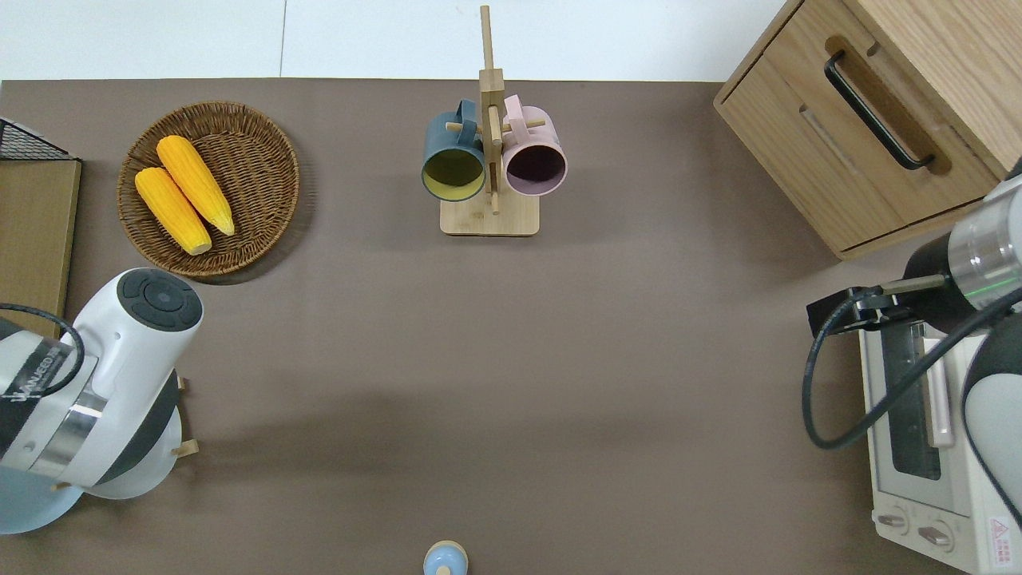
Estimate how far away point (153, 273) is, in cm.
46.5
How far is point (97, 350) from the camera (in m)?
0.425
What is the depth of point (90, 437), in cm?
41.1
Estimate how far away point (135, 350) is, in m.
0.436
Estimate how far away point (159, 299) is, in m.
0.454
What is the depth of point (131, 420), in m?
0.431
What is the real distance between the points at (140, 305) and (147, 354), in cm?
4.0
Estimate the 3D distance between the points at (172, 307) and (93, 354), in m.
0.062
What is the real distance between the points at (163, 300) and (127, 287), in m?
0.027
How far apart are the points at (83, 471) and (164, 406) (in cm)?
6.9
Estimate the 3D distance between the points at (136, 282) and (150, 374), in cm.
7.6
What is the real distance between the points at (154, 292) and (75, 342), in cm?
7.9
